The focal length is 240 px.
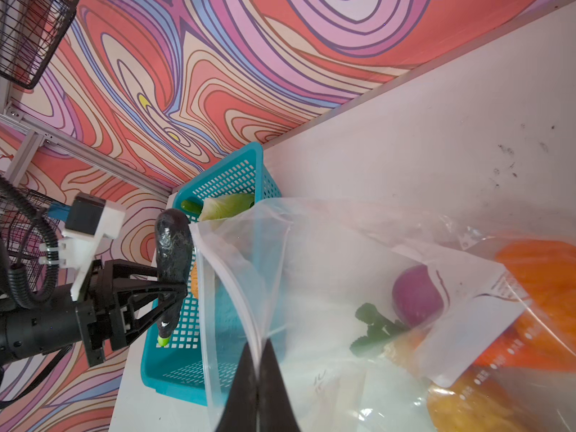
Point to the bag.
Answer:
[319, 262]

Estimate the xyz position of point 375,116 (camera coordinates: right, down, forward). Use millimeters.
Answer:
(141, -154, 420)

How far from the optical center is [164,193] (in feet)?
2.711

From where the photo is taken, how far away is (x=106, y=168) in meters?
0.686

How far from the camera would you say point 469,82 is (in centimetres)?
35.2

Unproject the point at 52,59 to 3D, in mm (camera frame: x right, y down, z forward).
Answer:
(-473, -295, 429)

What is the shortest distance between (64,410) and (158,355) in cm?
44.7

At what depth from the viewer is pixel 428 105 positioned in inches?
14.72

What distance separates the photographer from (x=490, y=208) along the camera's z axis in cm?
29.1

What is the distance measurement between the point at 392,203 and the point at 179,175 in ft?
2.172

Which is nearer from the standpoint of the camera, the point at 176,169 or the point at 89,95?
the point at 89,95

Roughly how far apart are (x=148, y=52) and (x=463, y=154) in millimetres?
525

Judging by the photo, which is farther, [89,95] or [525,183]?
[89,95]

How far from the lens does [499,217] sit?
0.283 metres

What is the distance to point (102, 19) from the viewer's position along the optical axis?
37.2 centimetres

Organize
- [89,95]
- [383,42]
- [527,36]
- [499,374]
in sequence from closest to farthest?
[499,374] < [527,36] < [383,42] < [89,95]

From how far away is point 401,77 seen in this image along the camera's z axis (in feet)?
1.420

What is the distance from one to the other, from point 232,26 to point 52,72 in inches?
16.24
